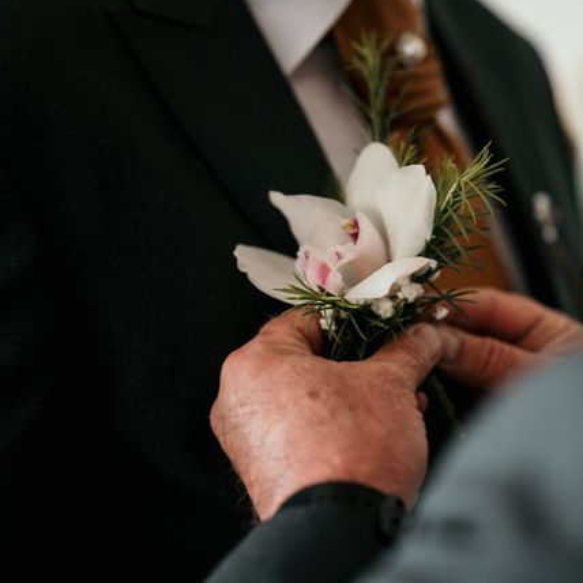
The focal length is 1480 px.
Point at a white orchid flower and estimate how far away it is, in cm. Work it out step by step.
Location: (352, 233)
Edges: (252, 282), (435, 191)
Span in pixels = √((435 - 252)² + (282 - 191)²) = 204 px
Actual span ≈ 8.7 cm
Depth = focal length × actual span / span in pixels = 1480 × 8.7 / 204 = 63.1 cm
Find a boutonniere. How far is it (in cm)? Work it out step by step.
Location: (379, 233)
Edges: (330, 356), (401, 67)
Span in pixels = √((401 - 330)² + (356 - 67)²) = 298 px
Actual span ≈ 12.7 cm
Depth = focal length × actual span / span in pixels = 1480 × 12.7 / 298 = 63.1 cm
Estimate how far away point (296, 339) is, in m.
0.621
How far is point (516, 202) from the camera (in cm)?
84.3
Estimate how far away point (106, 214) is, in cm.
66.7
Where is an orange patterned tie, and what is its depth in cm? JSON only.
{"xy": [417, 101], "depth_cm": 75.7}
